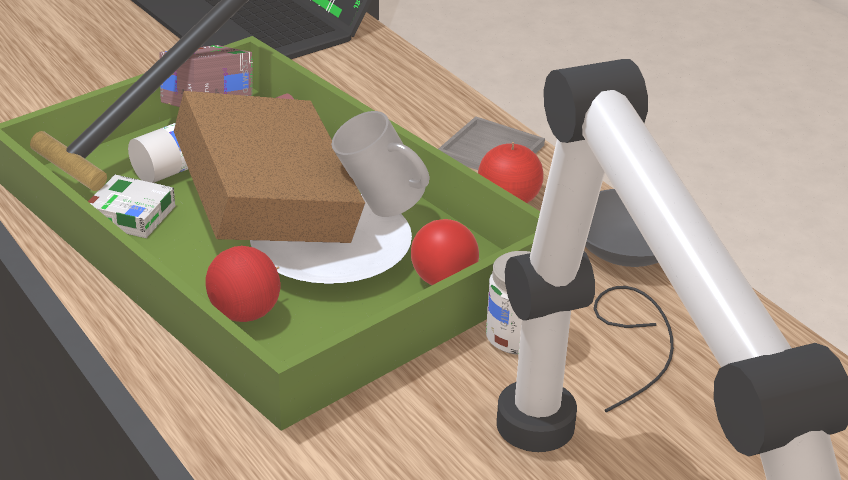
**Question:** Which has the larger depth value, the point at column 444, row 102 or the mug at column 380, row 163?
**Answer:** The point at column 444, row 102

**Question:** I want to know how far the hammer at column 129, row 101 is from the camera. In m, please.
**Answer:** 1.74 metres

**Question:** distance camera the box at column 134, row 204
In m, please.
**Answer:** 1.68 metres

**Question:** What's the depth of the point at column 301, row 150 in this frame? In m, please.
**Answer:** 1.67 metres

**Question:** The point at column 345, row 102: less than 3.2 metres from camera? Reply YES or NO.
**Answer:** YES

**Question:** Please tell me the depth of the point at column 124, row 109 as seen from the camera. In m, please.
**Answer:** 1.74 metres

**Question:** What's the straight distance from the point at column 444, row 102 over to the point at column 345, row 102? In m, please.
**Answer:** 0.20 metres

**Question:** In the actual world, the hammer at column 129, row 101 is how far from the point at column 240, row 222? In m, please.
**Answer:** 0.28 metres

